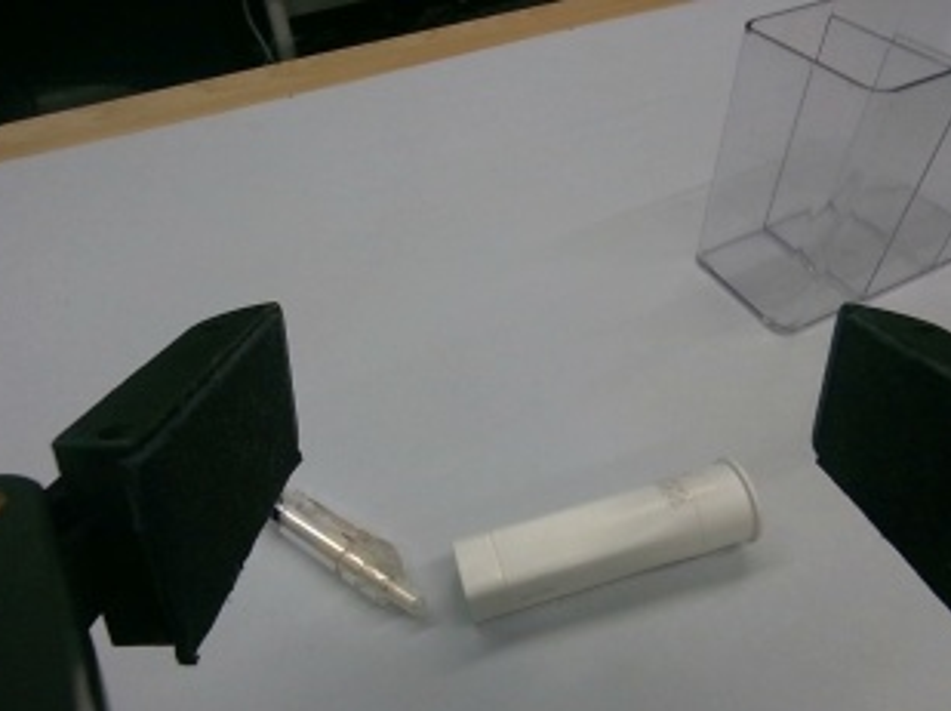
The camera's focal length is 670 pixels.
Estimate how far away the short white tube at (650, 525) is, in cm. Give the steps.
Physical size ≈ 8.7 cm
Edge pixels: (464, 582), (753, 495)
Size in pixels = √((753 − 464)² + (582 − 495)²) = 302 px
Distance from the camera = focal length × physical size ÷ size in pixels = 670 × 8.7 ÷ 302 = 19.3 cm
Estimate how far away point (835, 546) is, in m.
0.209
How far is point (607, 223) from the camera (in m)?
0.324
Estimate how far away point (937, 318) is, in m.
0.275
